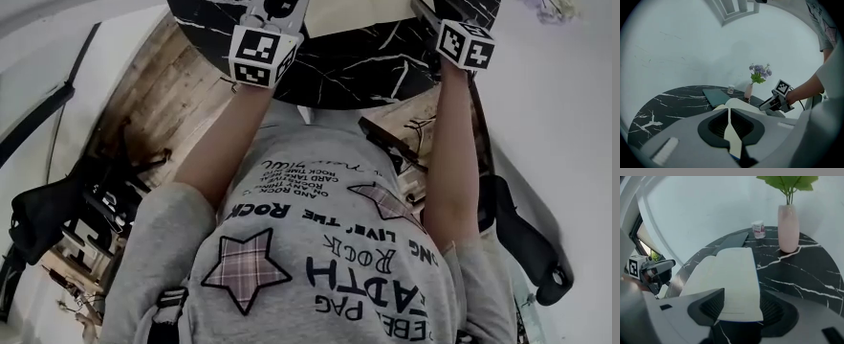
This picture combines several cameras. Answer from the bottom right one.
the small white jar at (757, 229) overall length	8 centimeters
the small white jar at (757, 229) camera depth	26 centimeters
